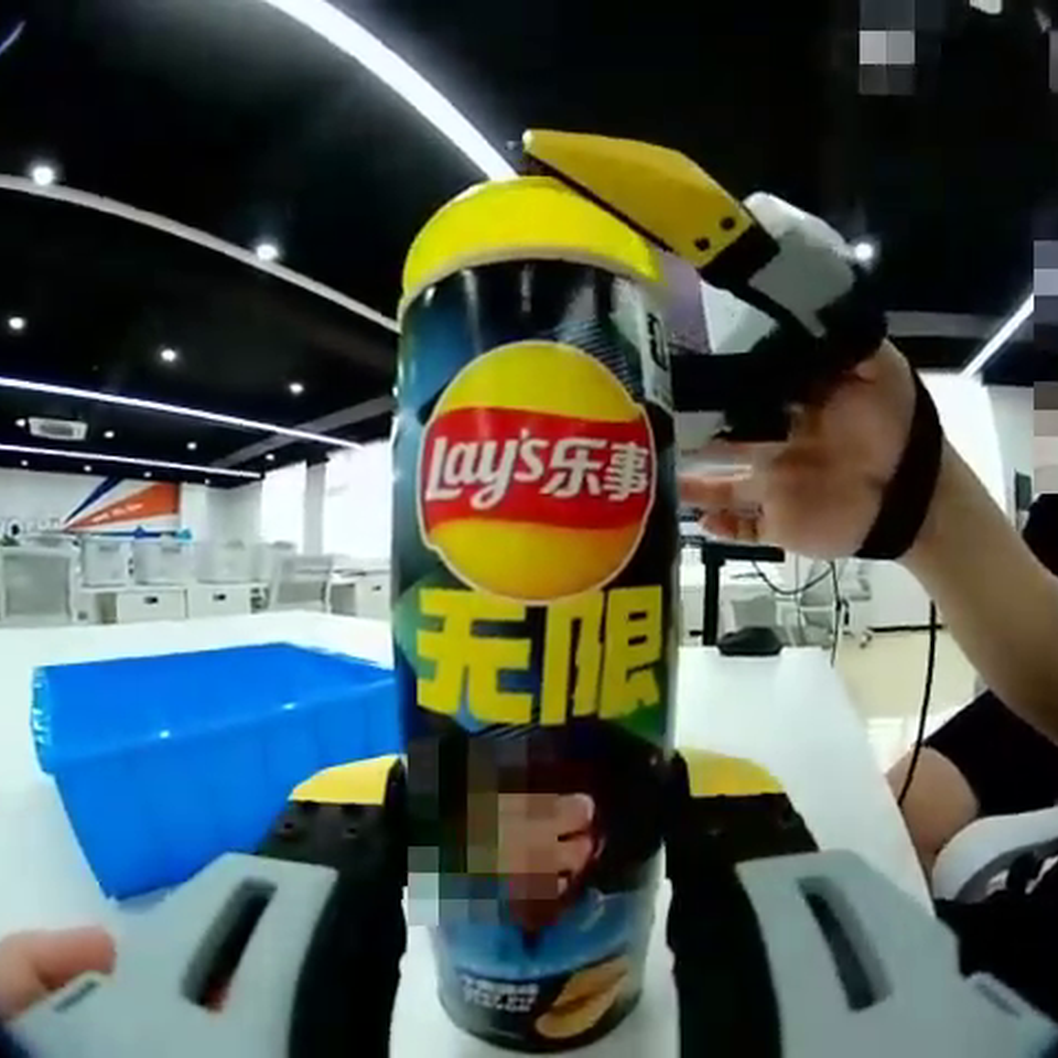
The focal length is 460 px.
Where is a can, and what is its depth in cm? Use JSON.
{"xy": [534, 571], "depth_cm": 7.1}
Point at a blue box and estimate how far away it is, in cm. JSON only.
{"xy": [177, 754], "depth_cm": 12.8}
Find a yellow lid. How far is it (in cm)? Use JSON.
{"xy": [530, 214], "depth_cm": 7.7}
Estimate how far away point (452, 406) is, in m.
0.072
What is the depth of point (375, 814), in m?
0.073
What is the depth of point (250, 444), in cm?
545.7
